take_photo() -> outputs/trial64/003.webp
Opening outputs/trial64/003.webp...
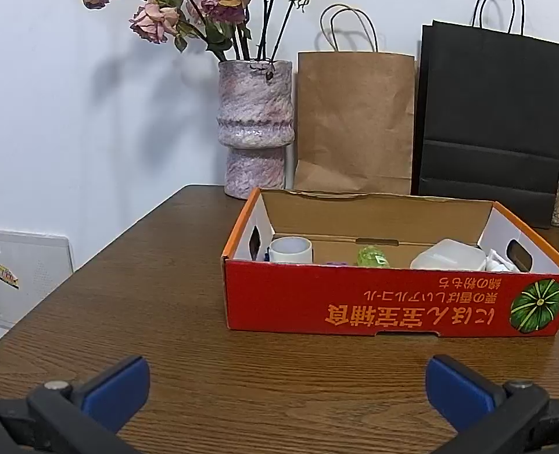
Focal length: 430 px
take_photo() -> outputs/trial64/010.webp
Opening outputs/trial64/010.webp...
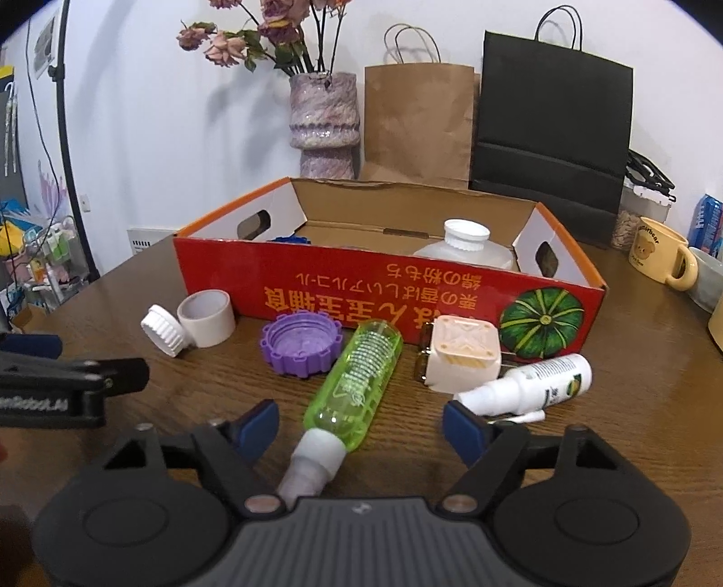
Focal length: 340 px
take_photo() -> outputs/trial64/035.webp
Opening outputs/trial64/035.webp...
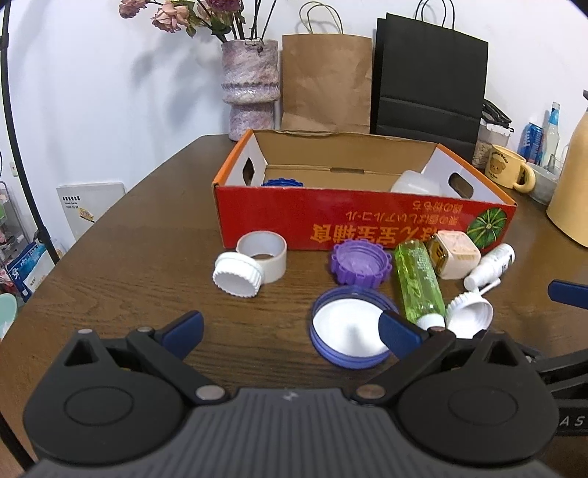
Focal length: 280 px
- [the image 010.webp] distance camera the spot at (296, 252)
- about 8.7 inches
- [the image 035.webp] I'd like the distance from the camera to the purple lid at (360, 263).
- about 9.4 inches
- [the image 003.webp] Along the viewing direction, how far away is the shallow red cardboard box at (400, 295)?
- about 14.1 inches
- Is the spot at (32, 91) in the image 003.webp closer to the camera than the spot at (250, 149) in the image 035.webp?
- no
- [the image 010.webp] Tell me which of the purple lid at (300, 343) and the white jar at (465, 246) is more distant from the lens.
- the white jar
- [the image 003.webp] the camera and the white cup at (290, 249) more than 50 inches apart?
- no
